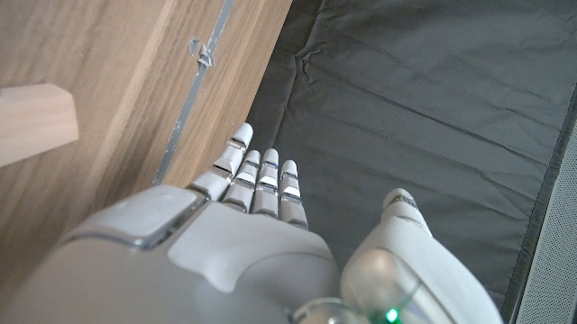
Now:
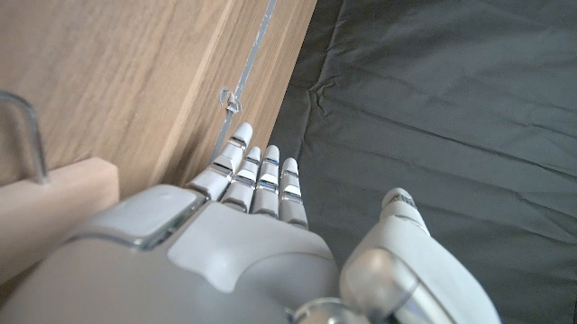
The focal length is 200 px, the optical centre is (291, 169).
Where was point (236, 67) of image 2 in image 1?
[208, 18]
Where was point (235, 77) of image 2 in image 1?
[208, 29]
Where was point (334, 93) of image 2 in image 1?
[320, 60]
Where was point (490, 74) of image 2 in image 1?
[476, 54]
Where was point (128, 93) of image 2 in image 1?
[81, 24]
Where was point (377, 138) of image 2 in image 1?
[359, 110]
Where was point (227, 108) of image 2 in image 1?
[199, 60]
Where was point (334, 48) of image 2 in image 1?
[324, 11]
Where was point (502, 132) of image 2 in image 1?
[477, 114]
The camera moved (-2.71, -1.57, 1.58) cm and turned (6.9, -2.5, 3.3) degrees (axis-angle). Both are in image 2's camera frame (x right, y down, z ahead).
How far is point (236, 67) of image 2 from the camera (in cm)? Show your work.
Same point in image 1: (208, 18)
Lens distortion: small, but non-square pixels can throw off triangulation
Estimated depth ≈ 22.4 cm
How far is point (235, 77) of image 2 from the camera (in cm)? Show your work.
Same point in image 1: (208, 29)
Lens distortion: small, but non-square pixels can throw off triangulation
Estimated depth ≈ 22.9 cm
